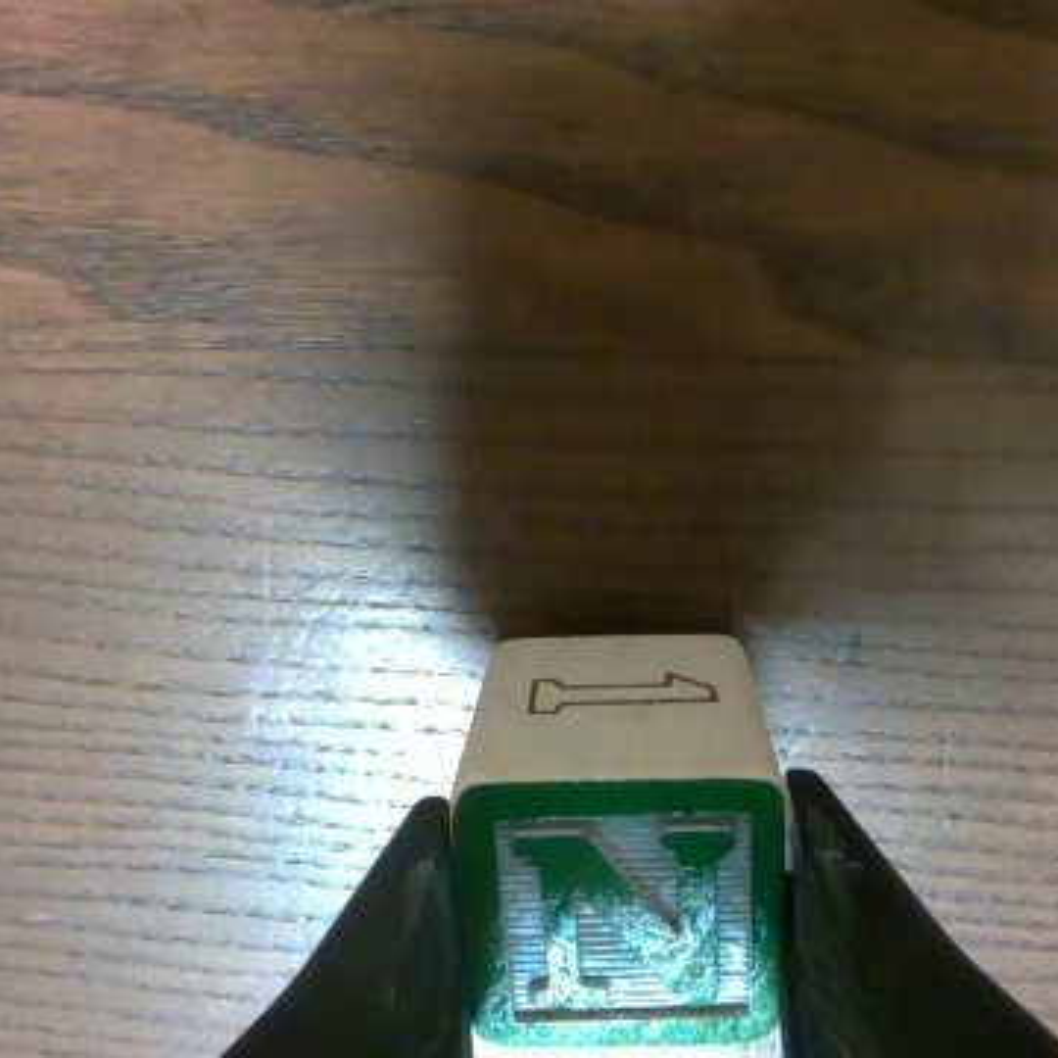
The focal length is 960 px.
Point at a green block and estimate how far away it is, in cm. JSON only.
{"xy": [618, 871], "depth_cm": 8.2}
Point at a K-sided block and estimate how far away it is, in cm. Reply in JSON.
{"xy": [618, 792], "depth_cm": 8.2}
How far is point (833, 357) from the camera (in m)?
0.11
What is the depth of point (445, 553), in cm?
11.7
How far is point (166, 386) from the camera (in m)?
0.11
